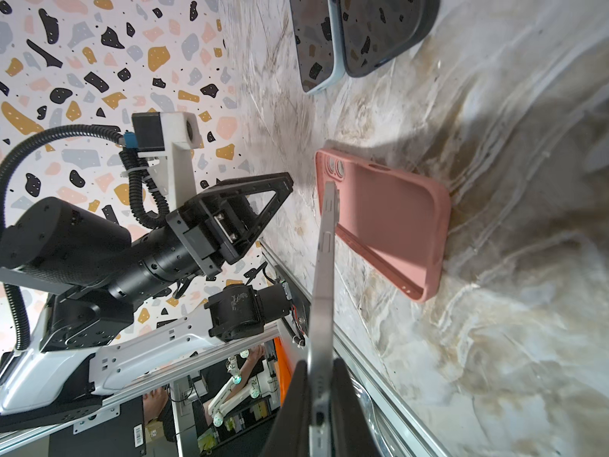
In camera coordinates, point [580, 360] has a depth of 3.5 inches.
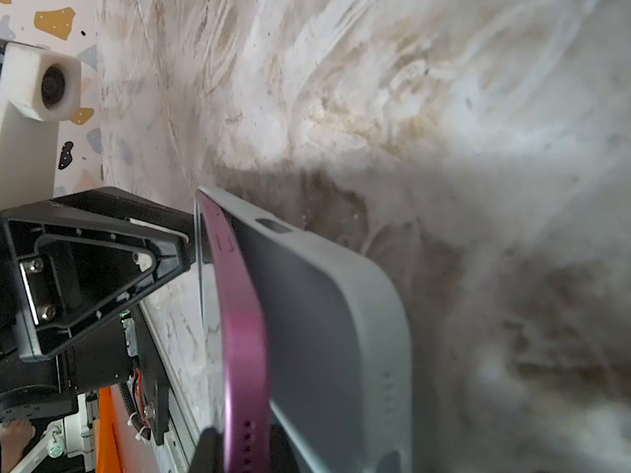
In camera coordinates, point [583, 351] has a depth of 3.2 inches.
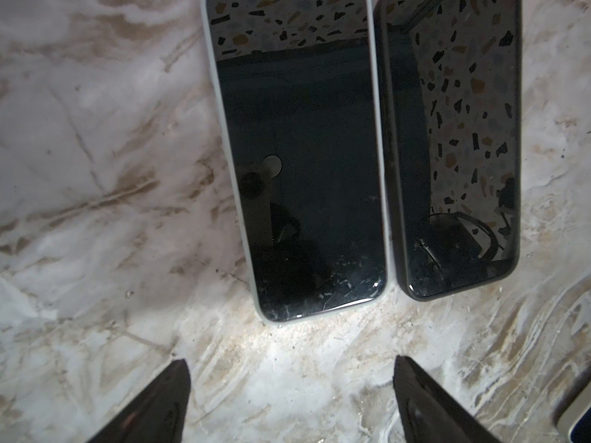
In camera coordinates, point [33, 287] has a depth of 4.5 inches.
